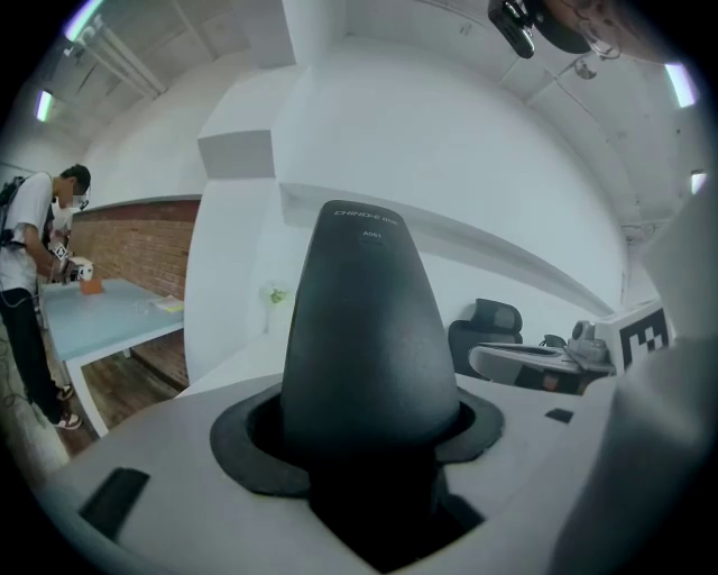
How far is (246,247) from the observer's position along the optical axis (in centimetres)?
61.8

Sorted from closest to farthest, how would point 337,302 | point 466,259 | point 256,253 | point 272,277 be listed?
point 337,302 → point 256,253 → point 272,277 → point 466,259

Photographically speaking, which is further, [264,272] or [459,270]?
[459,270]

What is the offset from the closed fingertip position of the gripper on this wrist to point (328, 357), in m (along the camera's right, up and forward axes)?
(-0.022, 0.022, -0.040)

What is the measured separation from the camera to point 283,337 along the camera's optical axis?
787mm

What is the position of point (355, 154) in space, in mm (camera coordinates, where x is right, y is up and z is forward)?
(-22, 593, 646)

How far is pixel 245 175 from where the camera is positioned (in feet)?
1.958

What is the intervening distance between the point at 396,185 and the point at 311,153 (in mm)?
416

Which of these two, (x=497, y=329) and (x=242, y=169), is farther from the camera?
(x=497, y=329)

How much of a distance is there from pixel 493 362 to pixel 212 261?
934 mm

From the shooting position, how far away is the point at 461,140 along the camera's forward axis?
0.659m

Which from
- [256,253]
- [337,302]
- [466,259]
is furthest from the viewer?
[466,259]

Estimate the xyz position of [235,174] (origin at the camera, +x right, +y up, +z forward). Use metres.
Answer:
(-0.575, 0.516, 0.590)

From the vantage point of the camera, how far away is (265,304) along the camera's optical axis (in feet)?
2.378

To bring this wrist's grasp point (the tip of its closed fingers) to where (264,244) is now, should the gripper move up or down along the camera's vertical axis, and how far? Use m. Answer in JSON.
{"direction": "up", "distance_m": 0.234}

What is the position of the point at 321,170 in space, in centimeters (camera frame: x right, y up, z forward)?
(-16.8, 50.8, 64.4)

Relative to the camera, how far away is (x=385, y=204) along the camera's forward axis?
729 mm

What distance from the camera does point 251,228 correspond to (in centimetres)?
61.7

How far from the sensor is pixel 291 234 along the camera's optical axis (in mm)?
810

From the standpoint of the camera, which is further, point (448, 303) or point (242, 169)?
point (448, 303)

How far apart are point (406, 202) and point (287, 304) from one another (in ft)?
2.429

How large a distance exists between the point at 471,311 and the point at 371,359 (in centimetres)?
106.7

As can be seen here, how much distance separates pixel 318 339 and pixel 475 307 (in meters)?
1.092

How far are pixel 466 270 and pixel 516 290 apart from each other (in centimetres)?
48.1

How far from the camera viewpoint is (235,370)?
456 mm

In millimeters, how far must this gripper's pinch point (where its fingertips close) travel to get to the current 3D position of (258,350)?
691

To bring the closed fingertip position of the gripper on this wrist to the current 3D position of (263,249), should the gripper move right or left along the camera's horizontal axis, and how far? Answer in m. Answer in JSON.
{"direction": "left", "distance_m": 0.423}
